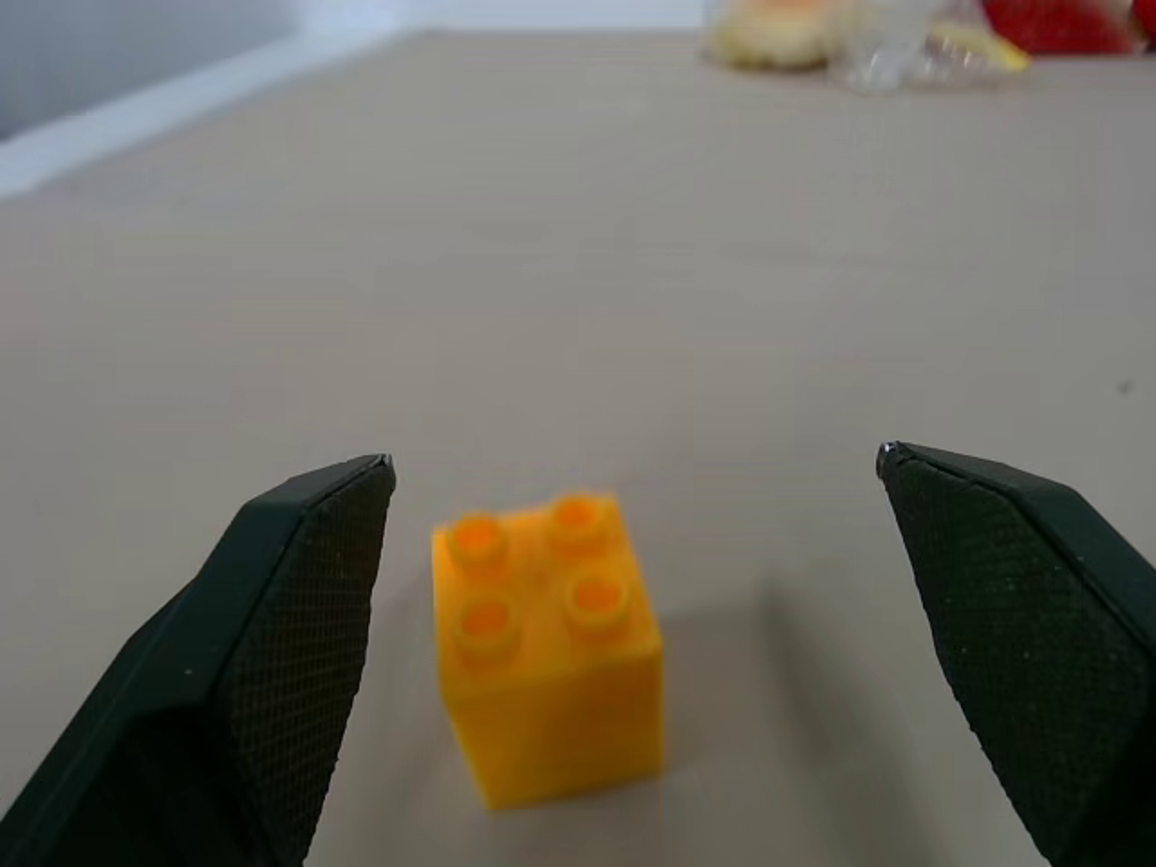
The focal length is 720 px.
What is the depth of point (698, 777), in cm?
12.0
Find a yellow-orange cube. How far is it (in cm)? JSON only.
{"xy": [546, 647], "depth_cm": 10.4}
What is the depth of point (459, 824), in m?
0.115
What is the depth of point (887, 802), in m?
0.108
